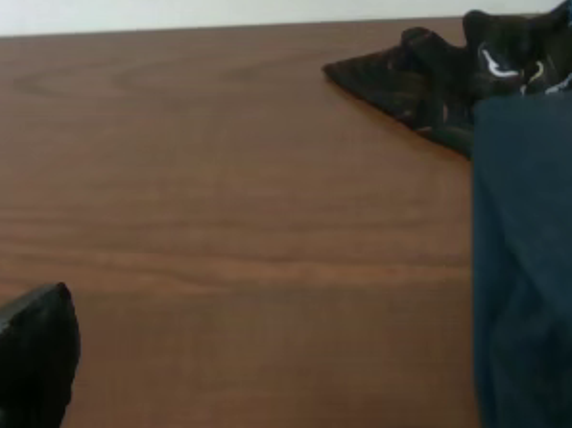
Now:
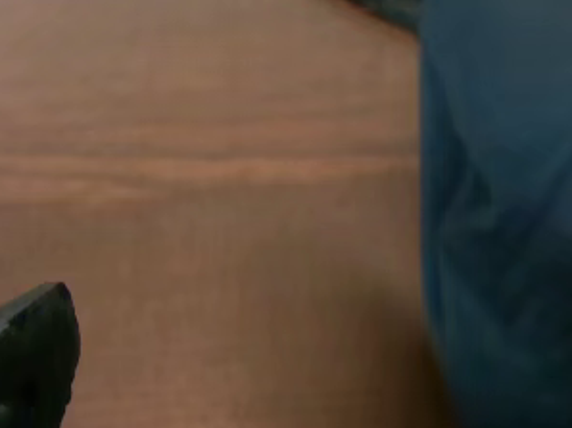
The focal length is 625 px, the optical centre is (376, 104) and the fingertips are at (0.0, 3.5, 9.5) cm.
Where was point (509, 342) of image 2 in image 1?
out of view
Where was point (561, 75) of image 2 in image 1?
out of view
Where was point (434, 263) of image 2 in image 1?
[487, 370]
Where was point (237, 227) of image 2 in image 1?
[295, 326]
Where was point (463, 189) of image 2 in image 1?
[515, 298]
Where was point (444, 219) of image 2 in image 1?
[496, 327]
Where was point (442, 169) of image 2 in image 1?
[494, 279]
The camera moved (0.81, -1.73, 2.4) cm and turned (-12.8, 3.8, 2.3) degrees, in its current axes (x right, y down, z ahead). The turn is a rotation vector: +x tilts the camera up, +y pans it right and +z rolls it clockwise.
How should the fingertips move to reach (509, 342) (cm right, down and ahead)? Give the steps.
Match in image 1: out of view, so can't triangulate
Estimated depth ≈ 22.6 cm
Right of the camera = (x - centre x) * depth / focal length = (509 - 376) * 22.6 / 625 = 4.8 cm
Down from the camera = (y - centre y) * depth / focal length = (342 - 104) * 22.6 / 625 = 8.6 cm
Offset = (right, down, depth) - fingertips = (4.8, 8.6, 22.6) - (0.0, 3.5, 9.5) = (4.8, 5.1, 13.1) cm
Between the fingers? no
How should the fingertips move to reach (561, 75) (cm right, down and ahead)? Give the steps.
Match in image 1: out of view, so can't triangulate
Estimated depth ≈ 31.2 cm
Right of the camera = (x - centre x) * depth / focal length = (561 - 376) * 31.2 / 625 = 9.2 cm
Down from the camera = (y - centre y) * depth / focal length = (75 - 104) * 31.2 / 625 = -1.4 cm
Offset = (right, down, depth) - fingertips = (9.2, -1.4, 31.2) - (0.0, 3.5, 9.5) = (9.2, -4.9, 21.7) cm
Between the fingers? no
